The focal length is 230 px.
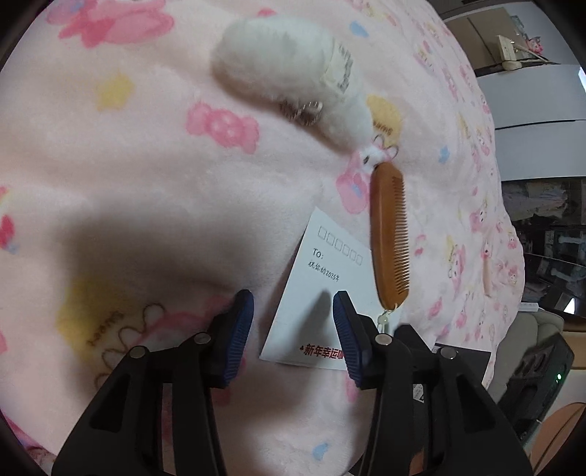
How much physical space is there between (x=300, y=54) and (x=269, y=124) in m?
0.038

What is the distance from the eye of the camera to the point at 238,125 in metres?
0.088

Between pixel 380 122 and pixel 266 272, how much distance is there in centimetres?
13.8

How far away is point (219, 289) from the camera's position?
9.1 cm

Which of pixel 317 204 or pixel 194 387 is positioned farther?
pixel 317 204

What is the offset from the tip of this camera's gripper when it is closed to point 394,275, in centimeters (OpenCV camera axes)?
(8.4, -0.6, 3.8)

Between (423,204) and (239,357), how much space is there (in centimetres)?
21.4

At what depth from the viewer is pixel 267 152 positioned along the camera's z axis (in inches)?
3.89

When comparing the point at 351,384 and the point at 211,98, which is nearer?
the point at 211,98

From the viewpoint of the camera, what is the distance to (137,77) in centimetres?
5.6

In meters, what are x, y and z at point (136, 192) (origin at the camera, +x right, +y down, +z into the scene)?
(-0.057, -0.017, 0.067)

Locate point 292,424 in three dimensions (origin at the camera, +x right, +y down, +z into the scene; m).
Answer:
(0.000, 0.115, 0.105)

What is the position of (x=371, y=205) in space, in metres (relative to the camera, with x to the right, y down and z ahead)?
(0.059, -0.025, 0.159)

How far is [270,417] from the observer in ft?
0.325

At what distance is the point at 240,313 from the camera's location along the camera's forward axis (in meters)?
0.088

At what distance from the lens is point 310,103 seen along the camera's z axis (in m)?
0.092

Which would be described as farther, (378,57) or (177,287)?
(378,57)

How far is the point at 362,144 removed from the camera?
0.414ft

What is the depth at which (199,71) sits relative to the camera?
0.071 meters

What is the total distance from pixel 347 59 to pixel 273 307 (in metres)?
0.131

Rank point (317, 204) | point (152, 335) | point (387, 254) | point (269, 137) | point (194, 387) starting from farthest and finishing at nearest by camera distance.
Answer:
point (387, 254)
point (317, 204)
point (269, 137)
point (152, 335)
point (194, 387)

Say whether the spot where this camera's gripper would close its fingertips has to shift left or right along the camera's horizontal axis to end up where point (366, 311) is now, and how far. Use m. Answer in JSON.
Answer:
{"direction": "right", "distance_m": 0.056}

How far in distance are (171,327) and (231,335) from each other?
0.027 m

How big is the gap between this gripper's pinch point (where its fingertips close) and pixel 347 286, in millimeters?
38

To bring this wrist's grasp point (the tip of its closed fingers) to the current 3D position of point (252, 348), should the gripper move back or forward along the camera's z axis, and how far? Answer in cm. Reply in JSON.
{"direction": "back", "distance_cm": 3.1}

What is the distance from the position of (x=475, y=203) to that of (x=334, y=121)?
0.329 meters

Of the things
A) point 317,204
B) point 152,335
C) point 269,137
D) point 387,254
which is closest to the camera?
point 152,335
